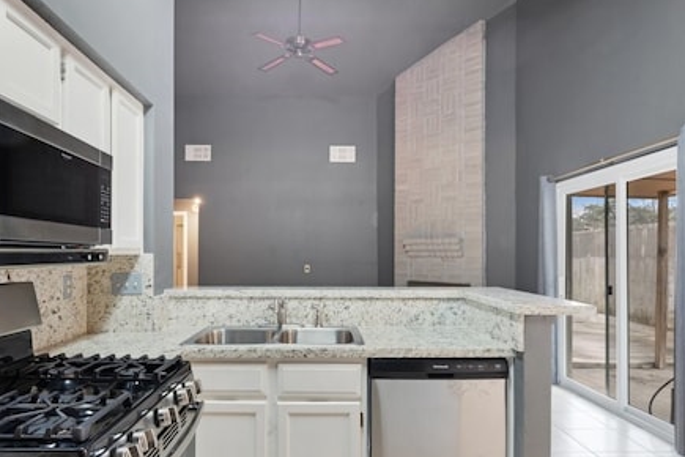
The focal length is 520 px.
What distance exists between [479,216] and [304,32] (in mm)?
2930

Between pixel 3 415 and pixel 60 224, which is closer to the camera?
pixel 3 415

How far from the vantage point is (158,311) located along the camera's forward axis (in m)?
2.70

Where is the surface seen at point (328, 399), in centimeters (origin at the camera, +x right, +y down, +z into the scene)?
(-6, 75, 224)

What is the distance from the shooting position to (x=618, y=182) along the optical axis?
14.5ft

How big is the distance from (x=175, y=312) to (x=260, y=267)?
424 cm

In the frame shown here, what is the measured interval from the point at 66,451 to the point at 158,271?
1803 mm

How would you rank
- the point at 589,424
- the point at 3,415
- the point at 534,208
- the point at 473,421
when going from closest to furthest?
the point at 3,415 → the point at 473,421 → the point at 589,424 → the point at 534,208

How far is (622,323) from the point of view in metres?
4.36

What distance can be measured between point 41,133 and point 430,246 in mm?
5302

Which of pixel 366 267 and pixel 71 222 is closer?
pixel 71 222

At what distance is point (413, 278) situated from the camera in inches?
255

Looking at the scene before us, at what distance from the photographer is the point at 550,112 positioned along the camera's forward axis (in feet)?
17.5

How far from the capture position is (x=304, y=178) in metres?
7.17

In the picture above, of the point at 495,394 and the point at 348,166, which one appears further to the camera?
the point at 348,166

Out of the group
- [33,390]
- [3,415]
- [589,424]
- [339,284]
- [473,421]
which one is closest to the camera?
[3,415]

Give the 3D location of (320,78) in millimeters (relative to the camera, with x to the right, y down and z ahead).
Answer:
(-300, -1963, 6886)

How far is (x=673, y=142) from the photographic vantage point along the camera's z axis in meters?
3.71

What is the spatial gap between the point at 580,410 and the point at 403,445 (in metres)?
2.87

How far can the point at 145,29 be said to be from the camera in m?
2.67

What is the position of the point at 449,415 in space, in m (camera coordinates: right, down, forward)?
(0.47, 0.82, 2.26)

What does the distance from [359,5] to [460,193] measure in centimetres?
237

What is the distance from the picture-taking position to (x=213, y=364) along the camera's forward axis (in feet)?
7.27
